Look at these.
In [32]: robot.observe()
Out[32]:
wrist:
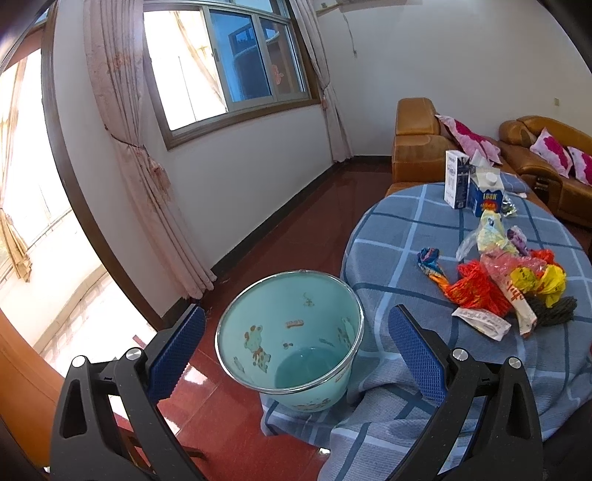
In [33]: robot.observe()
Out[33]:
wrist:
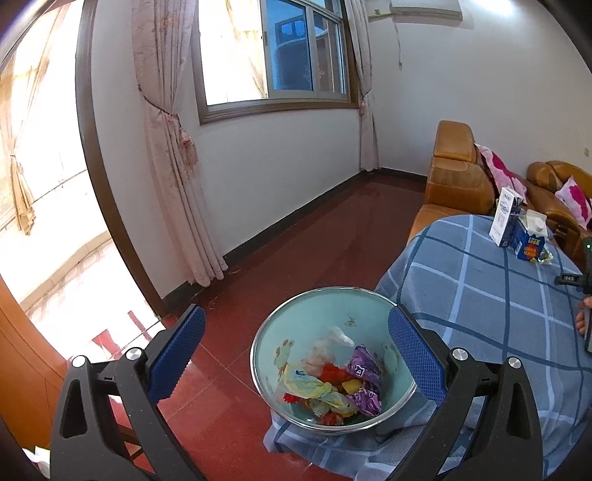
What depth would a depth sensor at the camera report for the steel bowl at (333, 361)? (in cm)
40.3
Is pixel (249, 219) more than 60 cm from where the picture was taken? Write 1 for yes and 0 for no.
1
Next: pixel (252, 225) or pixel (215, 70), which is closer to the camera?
pixel (215, 70)
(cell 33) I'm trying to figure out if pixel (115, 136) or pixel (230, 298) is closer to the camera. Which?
pixel (115, 136)
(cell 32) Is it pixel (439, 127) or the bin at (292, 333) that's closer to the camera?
bin at (292, 333)
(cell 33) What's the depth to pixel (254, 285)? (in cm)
126.9
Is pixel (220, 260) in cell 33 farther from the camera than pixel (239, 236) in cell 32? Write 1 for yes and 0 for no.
0
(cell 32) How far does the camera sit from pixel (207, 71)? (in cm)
109.6
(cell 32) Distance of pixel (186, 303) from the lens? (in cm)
117.8
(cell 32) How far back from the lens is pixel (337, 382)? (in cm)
27.5
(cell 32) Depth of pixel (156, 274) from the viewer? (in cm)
100.5
